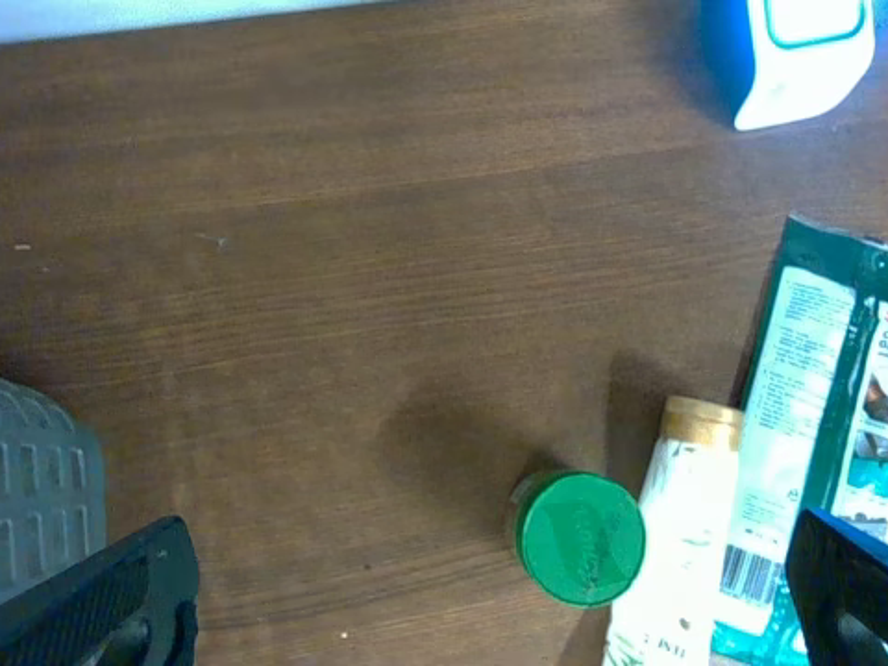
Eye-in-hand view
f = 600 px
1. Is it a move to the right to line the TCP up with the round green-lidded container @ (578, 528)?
Yes.
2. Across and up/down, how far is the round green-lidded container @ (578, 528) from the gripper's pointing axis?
It's 4.3 centimeters right and 15.3 centimeters down.
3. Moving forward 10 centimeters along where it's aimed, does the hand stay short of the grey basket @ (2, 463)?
Yes.
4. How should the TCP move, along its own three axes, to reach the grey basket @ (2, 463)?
Move the gripper 21.3 centimeters left, 9.2 centimeters down and 13.6 centimeters forward.
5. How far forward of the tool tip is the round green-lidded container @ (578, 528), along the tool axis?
Approximately 16.3 centimeters.
